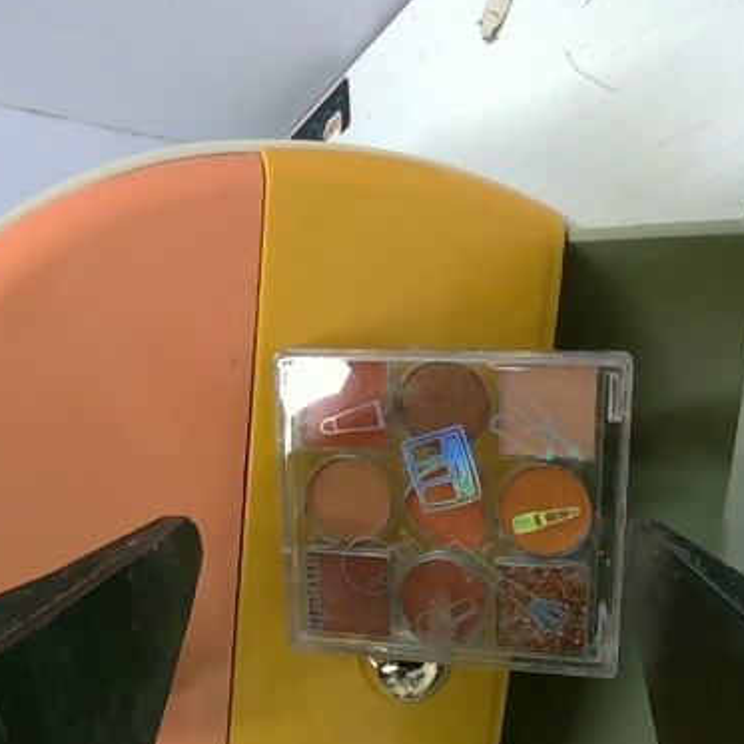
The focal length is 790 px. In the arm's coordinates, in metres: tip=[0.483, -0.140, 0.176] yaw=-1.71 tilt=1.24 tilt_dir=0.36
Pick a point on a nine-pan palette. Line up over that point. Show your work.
Nine-pan palette: pixel (457, 479)
Going straight down, the gripper lands at: (438, 534)
Offset right in the picture: about 0.005 m
Offset up in the picture: about 0.011 m
Picture right, in the arm's axes = (cos(yaw), sin(yaw)) = (cos(-1.71), sin(-1.71)) = (-0.139, -0.990)
Picture up, in the arm's axes = (-sin(yaw), cos(yaw)) = (0.990, -0.139)
Move = offset right * picture right + offset up * picture up = 0.005 * (-0.139, -0.990) + 0.011 * (0.990, -0.139) = (0.010, -0.006) m
Goal = tip + move = (0.483, -0.140) + (0.010, -0.006) = (0.493, -0.146) m
Distance to move = sqrt(0.010^2 + (-0.006)^2) = 0.012 m
Already lined up (within 0.02 m)? 0.012 < 0.02, so yes
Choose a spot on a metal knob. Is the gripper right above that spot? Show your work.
Metal knob: pixel (407, 683)
Going straight down, the gripper lands at: (438, 534)
Offset right in the picture: about -0.029 m
Offset up in the picture: about -0.034 m
Picture right, in the arm's axes = (cos(yaw), sin(yaw)) = (cos(-1.71), sin(-1.71)) = (-0.139, -0.990)
Picture up, in the arm's axes = (-sin(yaw), cos(yaw)) = (0.990, -0.139)
Move = offset right * picture right + offset up * picture up = -0.029 * (-0.139, -0.990) + (-0.034) * (0.990, -0.139) = (-0.030, 0.033) m
Goal = tip + move = (0.483, -0.140) + (-0.030, 0.033) = (0.453, -0.107) m
Distance to move = sqrt((-0.030)^2 + 0.033^2) = 0.045 m
Lined up (within 0.02 m)? 0.045 >= 0.02, so no
